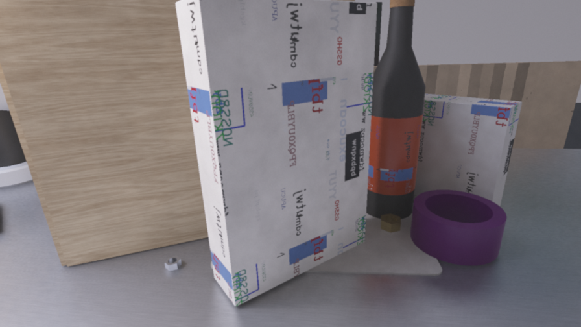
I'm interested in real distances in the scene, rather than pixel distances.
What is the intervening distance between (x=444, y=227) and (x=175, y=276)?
314 mm

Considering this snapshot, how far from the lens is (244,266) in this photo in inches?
12.59

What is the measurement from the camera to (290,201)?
1.086 ft

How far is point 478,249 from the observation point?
366 millimetres

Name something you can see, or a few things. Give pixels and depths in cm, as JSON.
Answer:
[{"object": "box", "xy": [279, 132], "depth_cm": 30.1}, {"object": "nut", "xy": [390, 222], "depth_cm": 44.1}, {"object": "bottle", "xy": [395, 119], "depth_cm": 42.3}]

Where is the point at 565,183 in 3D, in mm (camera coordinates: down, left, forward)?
(35, -485, 575)

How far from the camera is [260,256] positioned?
1.075ft

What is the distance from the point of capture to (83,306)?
338mm

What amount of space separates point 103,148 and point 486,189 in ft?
1.607

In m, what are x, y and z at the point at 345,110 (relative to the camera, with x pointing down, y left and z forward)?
(-0.055, -0.057, 0.341)

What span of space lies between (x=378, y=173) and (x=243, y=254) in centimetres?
23.4

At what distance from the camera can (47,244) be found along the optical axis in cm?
45.0

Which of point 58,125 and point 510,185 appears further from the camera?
point 510,185

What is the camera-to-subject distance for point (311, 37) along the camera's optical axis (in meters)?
0.293

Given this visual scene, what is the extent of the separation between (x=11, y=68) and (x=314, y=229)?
0.347 metres

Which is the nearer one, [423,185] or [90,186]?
[90,186]

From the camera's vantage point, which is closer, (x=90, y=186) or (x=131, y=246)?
(x=90, y=186)

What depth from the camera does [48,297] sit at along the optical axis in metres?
0.352
